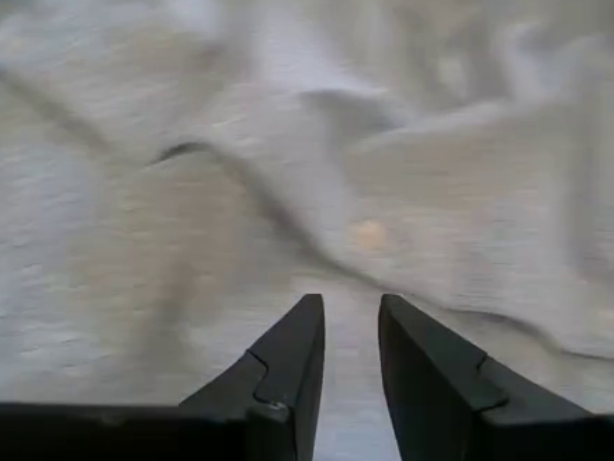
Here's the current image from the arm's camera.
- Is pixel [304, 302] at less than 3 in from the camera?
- no
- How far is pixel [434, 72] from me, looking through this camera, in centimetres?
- 21.9 cm
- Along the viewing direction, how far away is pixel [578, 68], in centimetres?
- 23.1 cm
